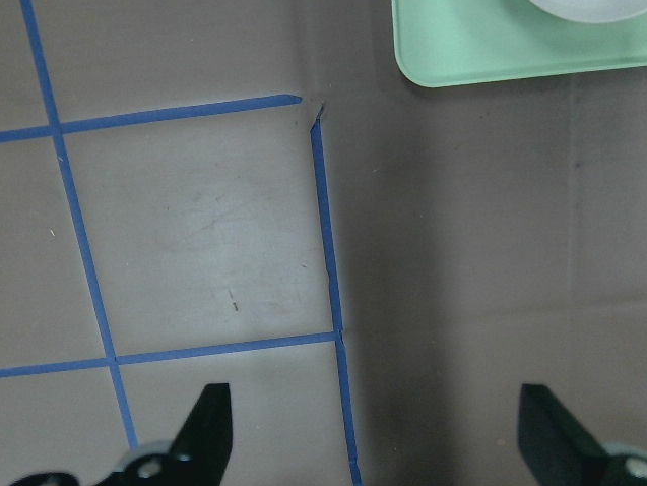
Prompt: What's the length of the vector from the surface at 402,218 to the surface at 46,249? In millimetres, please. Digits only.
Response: 356

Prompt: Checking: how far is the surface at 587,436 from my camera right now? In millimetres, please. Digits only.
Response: 104

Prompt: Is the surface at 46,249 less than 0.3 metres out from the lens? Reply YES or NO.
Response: NO

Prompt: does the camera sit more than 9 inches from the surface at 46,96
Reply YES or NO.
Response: YES

